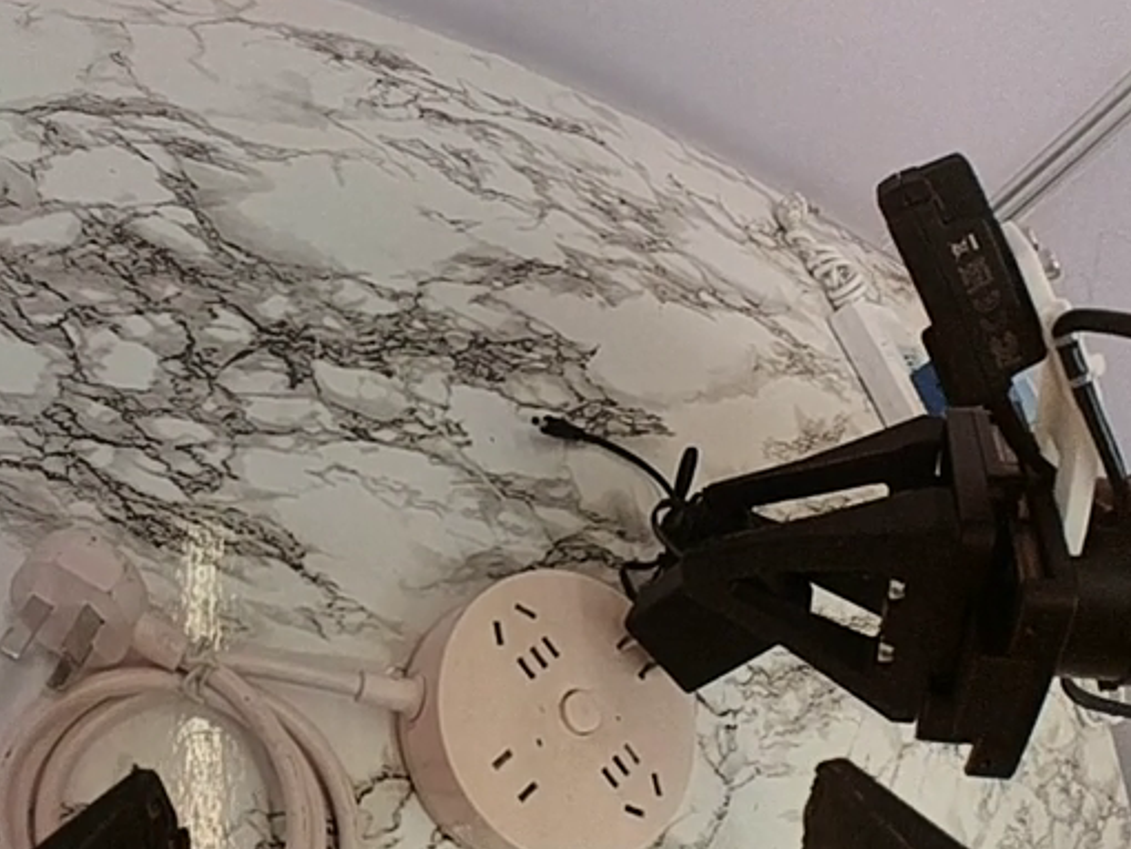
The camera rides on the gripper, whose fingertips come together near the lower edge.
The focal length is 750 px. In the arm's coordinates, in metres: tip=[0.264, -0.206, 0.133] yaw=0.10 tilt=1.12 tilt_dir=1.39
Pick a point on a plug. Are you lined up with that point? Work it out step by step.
Plug: at (78, 590)
Going straight down, the gripper lands at: (270, 846)
Gap right in the image ≈ -0.064 m
Gap up in the image ≈ 0.054 m
Image right, in the arm's axes = (cos(yaw), sin(yaw)) = (cos(0.10), sin(0.10)) = (0.995, 0.100)
Image up, in the arm's axes = (-sin(yaw), cos(yaw)) = (-0.100, 0.995)
Move = gap right × image right + gap up × image up = -0.064 × (0.995, 0.100) + 0.054 × (-0.100, 0.995) = (-0.069, 0.047) m
Goal = tip + move = (0.264, -0.206) + (-0.069, 0.047) = (0.195, -0.159) m
Distance to move = √((-0.069)² + 0.047²) = 0.083 m
Lined up (within 0.02 m)? 0.083 ≥ 0.02, so no
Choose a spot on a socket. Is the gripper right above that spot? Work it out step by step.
Socket: at (551, 741)
Going straight down, the gripper lands at: (270, 846)
Gap right in the image ≈ 0.077 m
Gap up in the image ≈ 0.036 m
Image right, in the arm's axes = (cos(yaw), sin(yaw)) = (cos(0.10), sin(0.10)) = (0.995, 0.100)
Image up, in the arm's axes = (-sin(yaw), cos(yaw)) = (-0.100, 0.995)
Move = gap right × image right + gap up × image up = 0.077 × (0.995, 0.100) + 0.036 × (-0.100, 0.995) = (0.073, 0.044) m
Goal = tip + move = (0.264, -0.206) + (0.073, 0.044) = (0.337, -0.162) m
Distance to move = √(0.073² + 0.044²) = 0.085 m
Lined up (within 0.02 m)? 0.085 ≥ 0.02, so no
